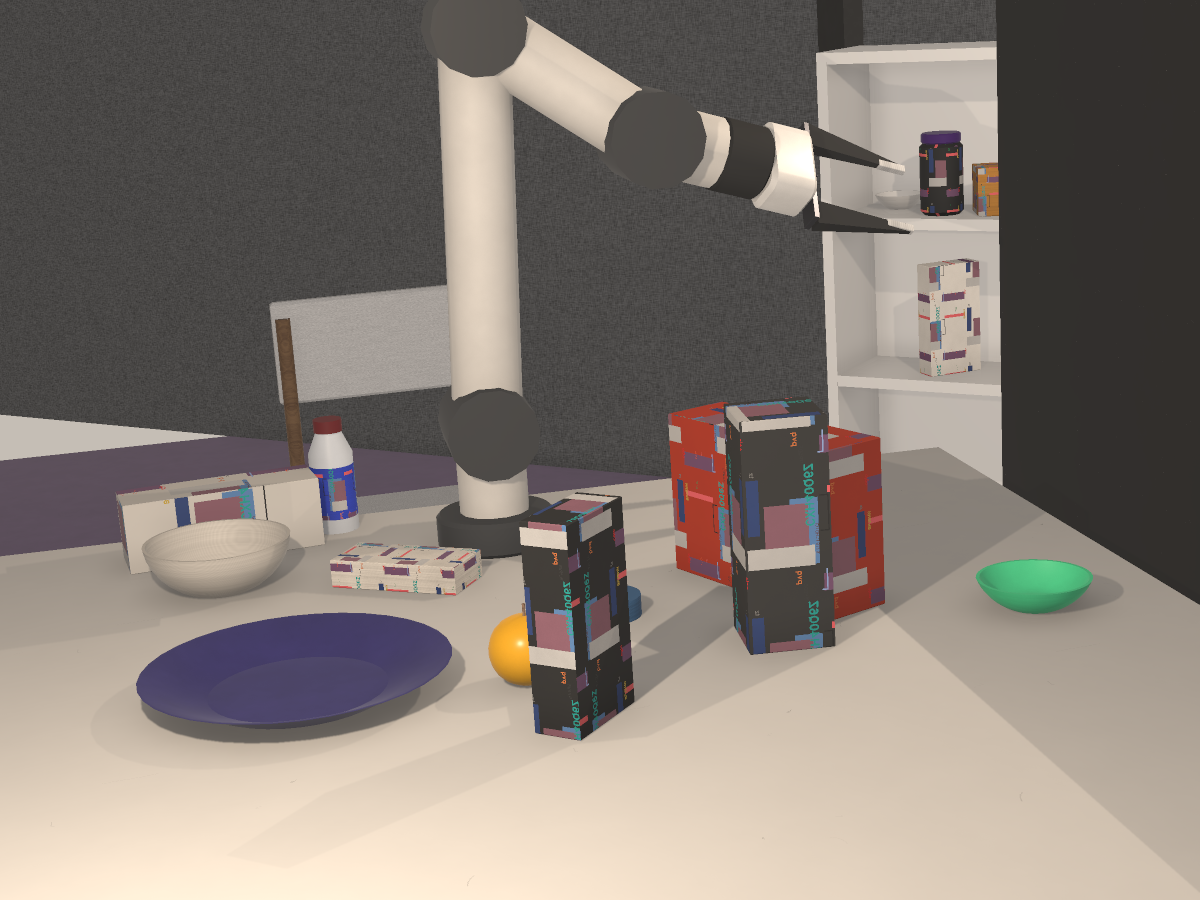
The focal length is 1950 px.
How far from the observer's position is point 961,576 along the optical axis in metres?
1.78

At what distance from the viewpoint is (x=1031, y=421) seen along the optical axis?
7.137ft

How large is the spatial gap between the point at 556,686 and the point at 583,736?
4.3cm

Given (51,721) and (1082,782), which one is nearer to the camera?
(1082,782)

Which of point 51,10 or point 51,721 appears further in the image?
point 51,10

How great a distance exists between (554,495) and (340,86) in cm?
386.8

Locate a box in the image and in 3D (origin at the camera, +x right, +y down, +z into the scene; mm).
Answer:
(406, 568), at (-182, 111, 1831)

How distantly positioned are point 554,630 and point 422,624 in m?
0.25

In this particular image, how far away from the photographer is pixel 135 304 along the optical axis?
6.43 m

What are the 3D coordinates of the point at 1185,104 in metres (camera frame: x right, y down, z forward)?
(0.528, -0.312, 1.760)

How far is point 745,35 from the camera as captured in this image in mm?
5047

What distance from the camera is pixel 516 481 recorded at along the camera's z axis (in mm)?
1939

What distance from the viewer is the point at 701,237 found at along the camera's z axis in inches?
207.00

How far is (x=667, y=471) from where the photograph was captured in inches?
216.38

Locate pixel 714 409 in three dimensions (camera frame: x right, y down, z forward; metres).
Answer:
(0.107, -0.038, 1.824)

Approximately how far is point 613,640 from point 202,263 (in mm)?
4960

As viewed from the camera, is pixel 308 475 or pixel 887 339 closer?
pixel 308 475

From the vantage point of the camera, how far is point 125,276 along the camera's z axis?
21.060 feet
